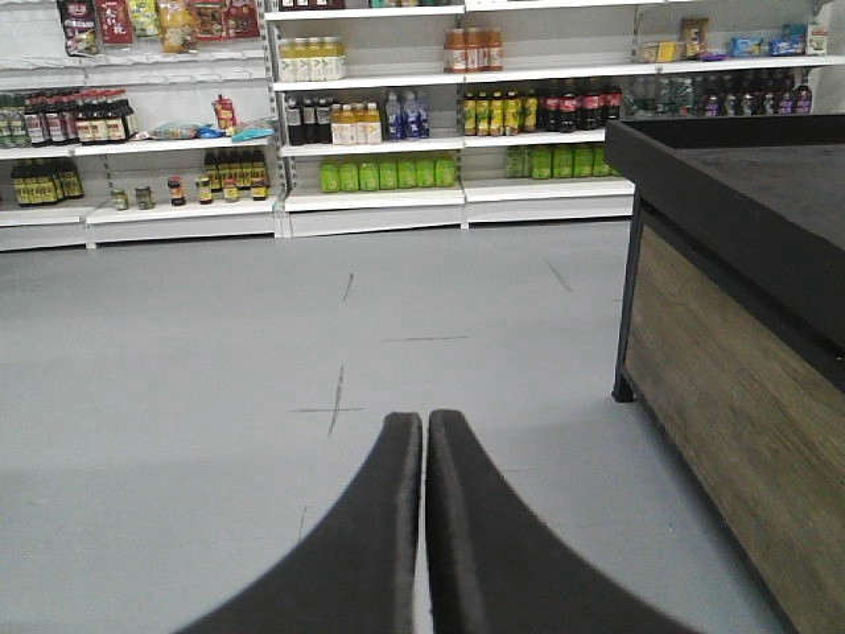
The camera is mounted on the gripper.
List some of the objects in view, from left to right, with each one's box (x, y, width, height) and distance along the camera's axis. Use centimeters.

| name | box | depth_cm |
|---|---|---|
| white store shelf | [0, 145, 78, 15] | 307.3 |
| white store shelf | [73, 137, 196, 19] | 307.0 |
| small glass jar | [111, 189, 18, 22] | 323.1 |
| small glass jar | [135, 186, 19, 24] | 317.3 |
| small glass jar | [168, 177, 18, 29] | 319.3 |
| small glass jar | [195, 177, 18, 28] | 321.3 |
| small glass jar | [223, 178, 16, 25] | 325.0 |
| small glass jar | [251, 177, 17, 24] | 326.2 |
| white store shelf | [273, 73, 190, 18] | 308.6 |
| white store shelf | [281, 131, 184, 26] | 317.0 |
| white store shelf | [284, 184, 181, 29] | 332.4 |
| dark soda bottle | [285, 96, 20, 49] | 320.1 |
| green bottle | [379, 158, 20, 32] | 333.8 |
| white store shelf | [463, 177, 172, 26] | 333.3 |
| white store shelf | [463, 129, 142, 19] | 315.4 |
| white store shelf | [463, 63, 195, 22] | 308.0 |
| white store shelf | [658, 55, 187, 19] | 306.8 |

